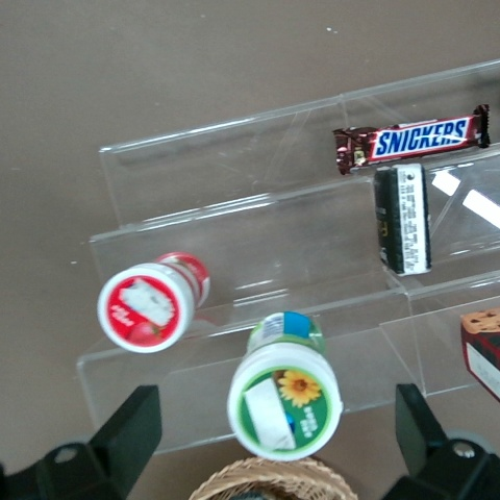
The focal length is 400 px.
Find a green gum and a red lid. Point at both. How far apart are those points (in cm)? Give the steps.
Green gum: pixel (284, 402), depth ≈ 18.9 cm
Red lid: pixel (146, 306), depth ≈ 24.4 cm
Difference across the image ≈ 9.5 cm
Depth difference = 24.4 − 18.9 = 5.5 cm
Total distance = √(difference across the image² + depth difference²) = √(9.5² + 5.5²) = 11.0 cm
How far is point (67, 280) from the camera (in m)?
0.41
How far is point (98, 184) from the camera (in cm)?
40.1
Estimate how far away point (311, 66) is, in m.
0.39
